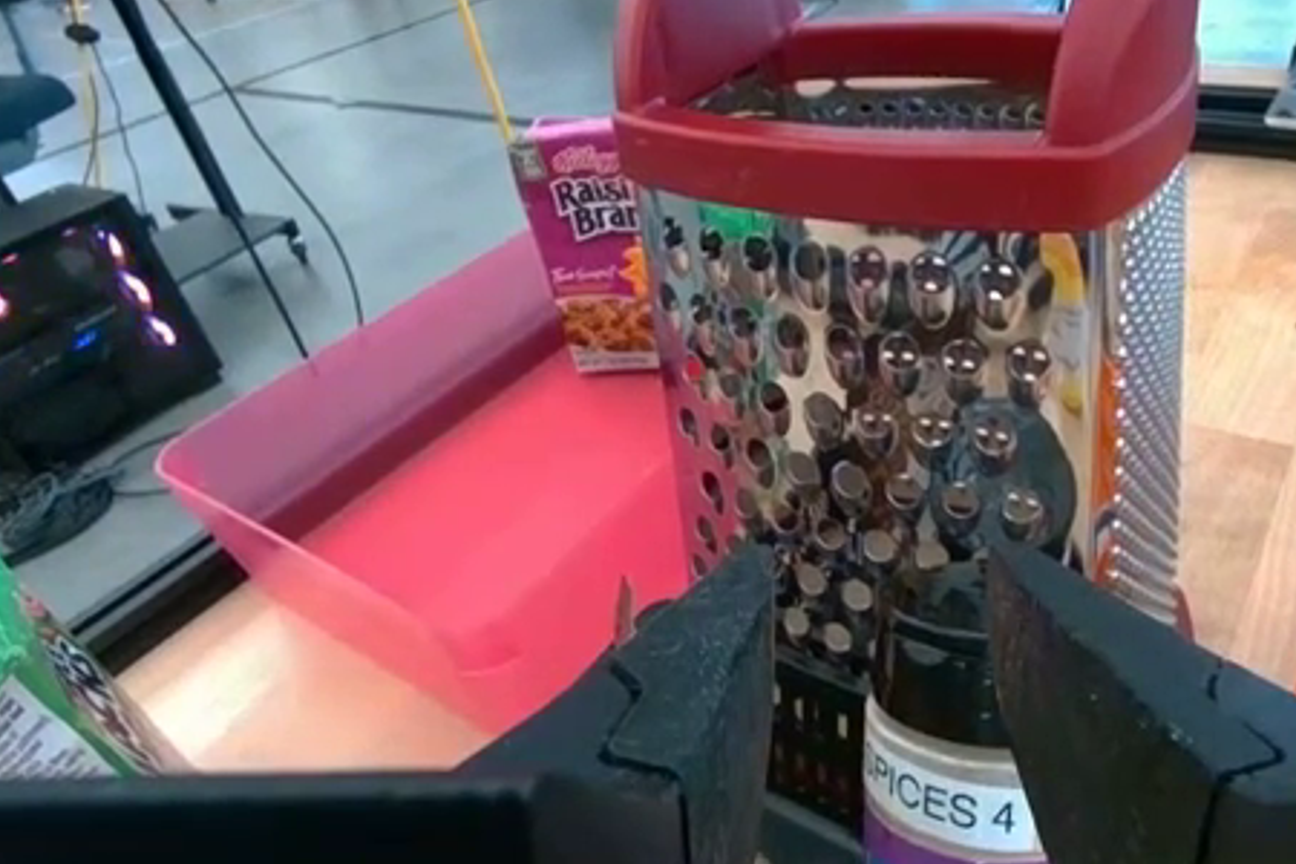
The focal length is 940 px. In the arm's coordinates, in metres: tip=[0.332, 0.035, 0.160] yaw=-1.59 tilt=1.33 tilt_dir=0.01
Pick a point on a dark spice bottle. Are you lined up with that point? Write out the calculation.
Dark spice bottle: at (954, 747)
Where the gripper would land, going straight down: below the image
Offset right in the image ≈ 0.013 m
Offset up in the image ≈ 0.026 m
Image right, in the arm's axes = (cos(yaw), sin(yaw)) = (cos(-1.59), sin(-1.59)) = (-0.019, -1.000)
Image up, in the arm's axes = (-sin(yaw), cos(yaw)) = (1.000, -0.019)
Move = offset right × image right + offset up × image up = 0.013 × (-0.019, -1.000) + 0.026 × (1.000, -0.019) = (0.026, -0.013) m
Goal = tip + move = (0.332, 0.035) + (0.026, -0.013) = (0.358, 0.022) m
Length of the move = √(0.026² + (-0.013)²) = 0.029 m
Lined up (within 0.02 m)? 0.029 ≥ 0.02, so no
